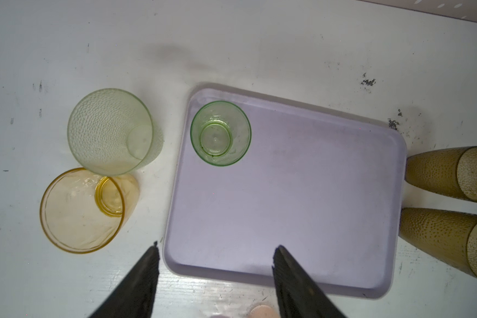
1. Is the amber tumbler located at x=433, y=178's pixel column index in the image higher than the small frosted tumbler located at x=220, y=127's?
Yes
2. If a vertical line through the gripper splits the frame and I delete the piece lacking the amber tumbler located at x=433, y=178, is it the left or right piece that gets deleted?
Left
